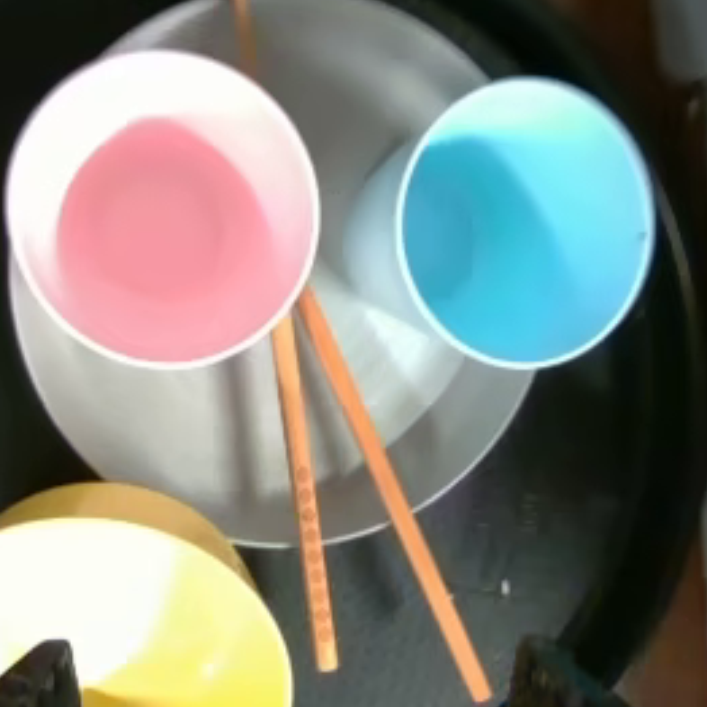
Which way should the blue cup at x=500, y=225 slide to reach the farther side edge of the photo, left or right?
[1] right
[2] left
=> [2] left
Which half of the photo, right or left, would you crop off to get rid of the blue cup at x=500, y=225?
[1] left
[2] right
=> [2] right
